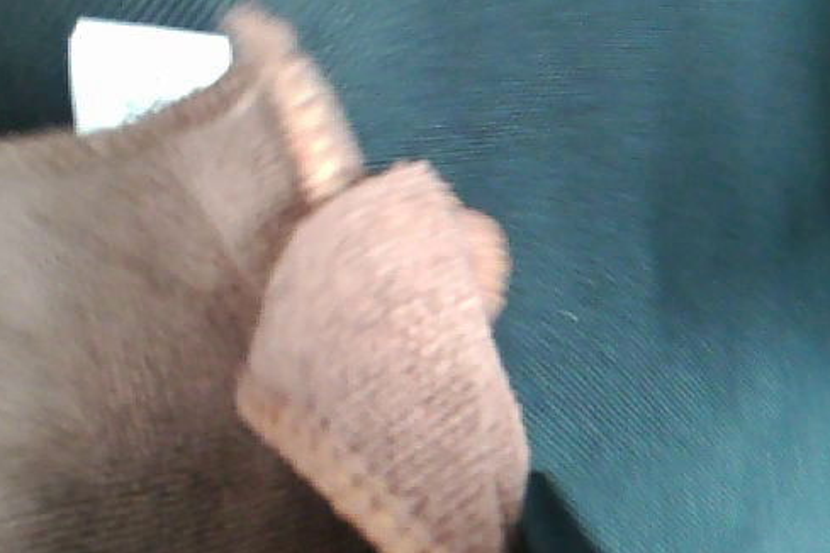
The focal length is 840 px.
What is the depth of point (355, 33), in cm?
17.4
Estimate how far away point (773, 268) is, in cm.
27.3
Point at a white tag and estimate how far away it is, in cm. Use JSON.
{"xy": [143, 70], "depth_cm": 14.8}
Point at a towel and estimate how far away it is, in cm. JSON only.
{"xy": [128, 436], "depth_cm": 13.8}
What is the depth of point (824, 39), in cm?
28.2
